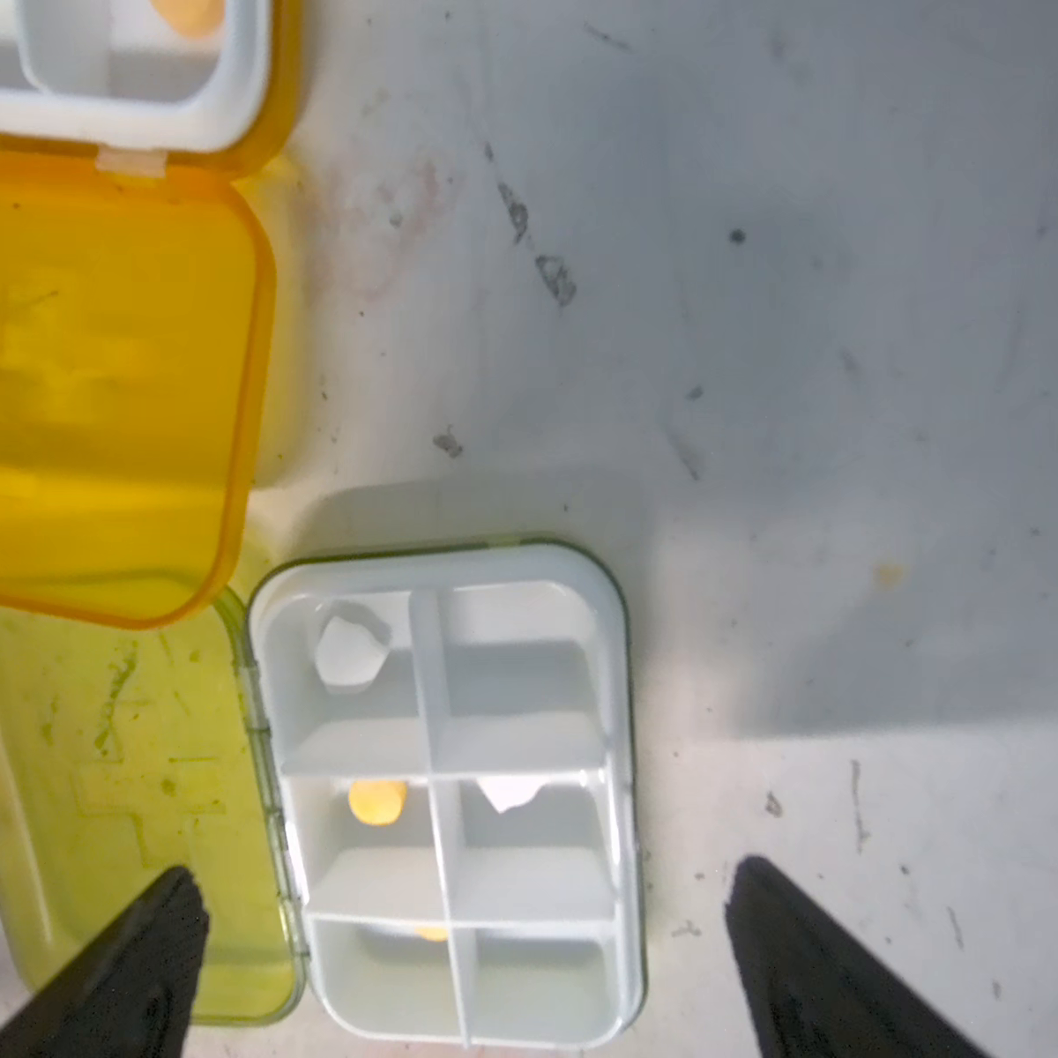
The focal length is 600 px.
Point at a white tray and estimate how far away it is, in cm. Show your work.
Position in the image: (498, 692)
Opposite edges: (284, 818), (631, 790)
Apparent span = √((631 − 284)² + (818 − 790)²) = 348 px
Physical span ≈ 7.4 cm
Depth = focal length × physical span / apparent span = 600 × 7.4 / 348 = 12.8 cm
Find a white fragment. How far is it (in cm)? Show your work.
Position in the image: (351, 651)
Opposite edges: (331, 689), (363, 626)
Apparent span = √((363 − 331)² + (689 − 626)²) = 71 px
Physical span ≈ 1.5 cm
Depth = focal length × physical span / apparent span = 600 × 1.5 / 71 = 12.7 cm
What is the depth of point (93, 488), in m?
0.12
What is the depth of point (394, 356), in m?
0.11
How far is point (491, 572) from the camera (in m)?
0.12
